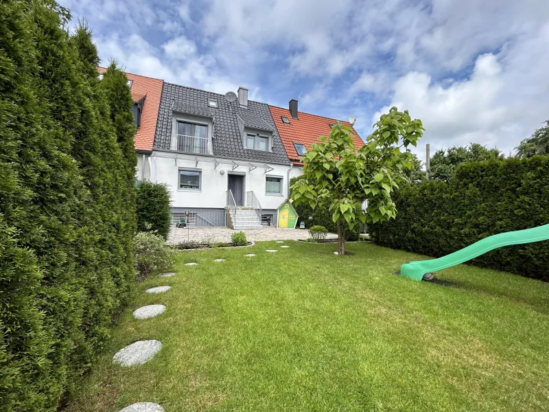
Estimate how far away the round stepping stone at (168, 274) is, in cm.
451.4
